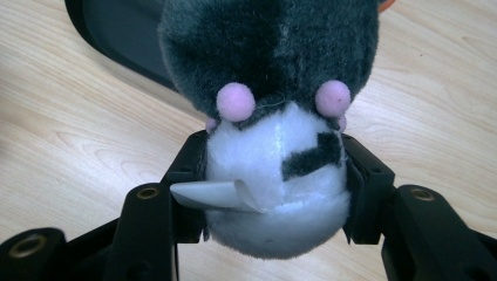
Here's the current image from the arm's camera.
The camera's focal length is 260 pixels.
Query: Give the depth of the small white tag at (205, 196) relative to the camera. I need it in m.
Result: Roughly 0.071 m from the viewpoint.
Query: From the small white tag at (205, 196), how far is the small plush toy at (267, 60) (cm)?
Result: The distance is about 4.1 cm.
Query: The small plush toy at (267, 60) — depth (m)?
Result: Close to 0.070 m.
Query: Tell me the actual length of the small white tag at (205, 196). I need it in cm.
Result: Best guess, 2.4 cm.
